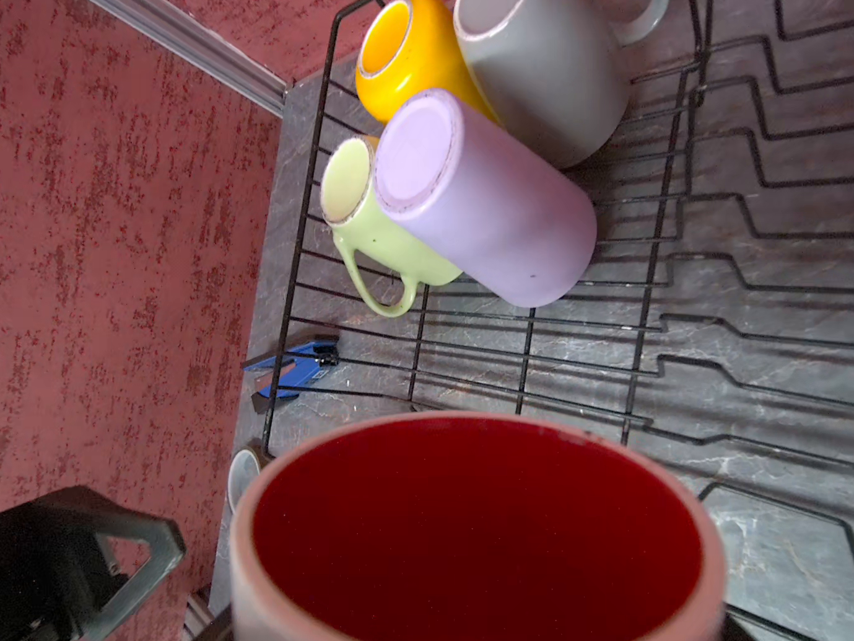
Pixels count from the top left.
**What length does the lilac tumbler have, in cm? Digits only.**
14.0

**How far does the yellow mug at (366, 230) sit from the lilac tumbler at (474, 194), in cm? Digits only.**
10.6

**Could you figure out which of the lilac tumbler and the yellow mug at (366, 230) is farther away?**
yellow mug

